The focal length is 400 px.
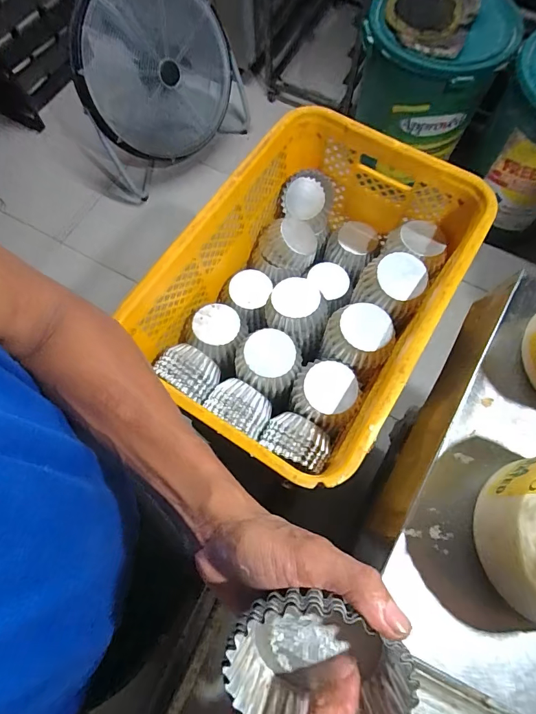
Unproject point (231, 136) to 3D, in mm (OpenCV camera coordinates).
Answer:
(-165, -995, 1784)

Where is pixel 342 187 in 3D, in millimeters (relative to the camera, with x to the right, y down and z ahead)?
(139, -319, 743)

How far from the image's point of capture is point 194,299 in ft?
2.119

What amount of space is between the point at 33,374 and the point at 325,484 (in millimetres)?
310

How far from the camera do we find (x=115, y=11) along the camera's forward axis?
4.312ft

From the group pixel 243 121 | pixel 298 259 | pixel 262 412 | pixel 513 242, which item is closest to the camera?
pixel 262 412

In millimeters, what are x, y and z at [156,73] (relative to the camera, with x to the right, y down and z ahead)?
(-403, -1023, 1425)

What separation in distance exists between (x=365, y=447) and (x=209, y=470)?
0.246m

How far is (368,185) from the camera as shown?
2.337 feet

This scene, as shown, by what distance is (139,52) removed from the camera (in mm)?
1377

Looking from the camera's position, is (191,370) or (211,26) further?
(211,26)

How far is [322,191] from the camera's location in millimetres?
764

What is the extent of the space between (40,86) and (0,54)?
0.165 metres

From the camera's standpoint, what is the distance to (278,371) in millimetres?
573

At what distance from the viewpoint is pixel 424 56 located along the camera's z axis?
3.995 feet

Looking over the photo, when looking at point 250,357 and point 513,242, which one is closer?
point 250,357

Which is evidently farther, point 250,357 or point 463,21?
point 463,21

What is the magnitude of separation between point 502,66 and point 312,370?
4.407ft

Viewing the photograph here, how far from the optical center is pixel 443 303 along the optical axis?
1.705 feet

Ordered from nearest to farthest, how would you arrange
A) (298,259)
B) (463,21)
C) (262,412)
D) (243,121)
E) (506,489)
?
(506,489) → (262,412) → (298,259) → (463,21) → (243,121)

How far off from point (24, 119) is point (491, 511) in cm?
229.6

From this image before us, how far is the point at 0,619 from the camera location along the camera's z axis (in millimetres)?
229

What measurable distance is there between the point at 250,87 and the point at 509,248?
52.96 inches
